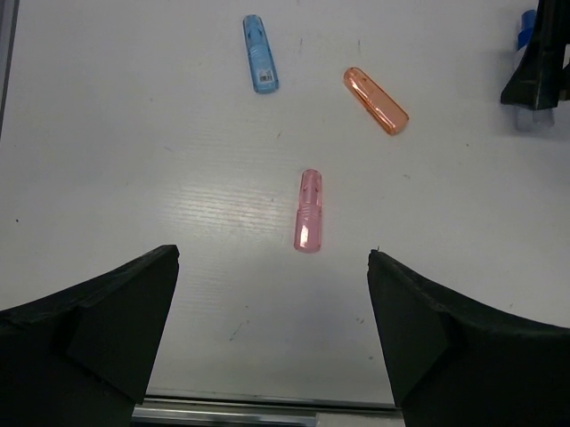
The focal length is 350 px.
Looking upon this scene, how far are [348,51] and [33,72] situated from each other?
33.5cm

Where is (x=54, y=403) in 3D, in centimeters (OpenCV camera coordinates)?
(-4.9, 4.0, 7.3)

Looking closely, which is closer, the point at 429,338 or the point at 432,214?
the point at 429,338

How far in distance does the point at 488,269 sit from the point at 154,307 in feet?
1.182

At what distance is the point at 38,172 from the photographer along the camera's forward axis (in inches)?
14.02

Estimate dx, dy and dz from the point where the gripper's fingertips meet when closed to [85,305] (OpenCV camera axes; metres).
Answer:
(-0.042, 0.005, -0.066)

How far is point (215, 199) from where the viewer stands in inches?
14.25

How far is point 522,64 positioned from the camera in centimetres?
33.5

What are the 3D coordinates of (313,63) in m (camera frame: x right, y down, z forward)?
(0.031, -0.166, 0.377)

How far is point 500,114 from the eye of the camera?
38.2 cm

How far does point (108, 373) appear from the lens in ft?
0.306

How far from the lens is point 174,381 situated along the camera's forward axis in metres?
0.348

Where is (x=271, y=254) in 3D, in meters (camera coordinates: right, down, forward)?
(-0.014, 0.039, 0.361)

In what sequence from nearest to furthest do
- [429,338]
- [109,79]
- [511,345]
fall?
[511,345]
[429,338]
[109,79]

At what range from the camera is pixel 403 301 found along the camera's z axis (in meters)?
0.103

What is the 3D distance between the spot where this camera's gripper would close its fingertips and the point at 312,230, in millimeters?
208

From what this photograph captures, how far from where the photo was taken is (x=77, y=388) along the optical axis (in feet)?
0.261

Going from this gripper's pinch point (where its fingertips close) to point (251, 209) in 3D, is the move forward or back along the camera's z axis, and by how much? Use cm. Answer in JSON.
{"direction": "forward", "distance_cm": 21.4}

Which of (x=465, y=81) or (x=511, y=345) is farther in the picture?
(x=465, y=81)

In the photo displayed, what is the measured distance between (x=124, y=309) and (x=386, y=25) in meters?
0.402

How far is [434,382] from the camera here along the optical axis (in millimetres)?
82

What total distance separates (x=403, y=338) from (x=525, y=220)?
0.355 metres

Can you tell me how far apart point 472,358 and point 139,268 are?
0.318ft

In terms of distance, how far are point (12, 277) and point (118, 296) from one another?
33.9cm

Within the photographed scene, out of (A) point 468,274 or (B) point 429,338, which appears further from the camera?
(A) point 468,274

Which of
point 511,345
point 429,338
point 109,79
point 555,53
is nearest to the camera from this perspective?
point 511,345

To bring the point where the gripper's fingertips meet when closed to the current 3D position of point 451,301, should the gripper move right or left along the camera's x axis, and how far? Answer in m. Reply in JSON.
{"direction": "right", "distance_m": 0.048}
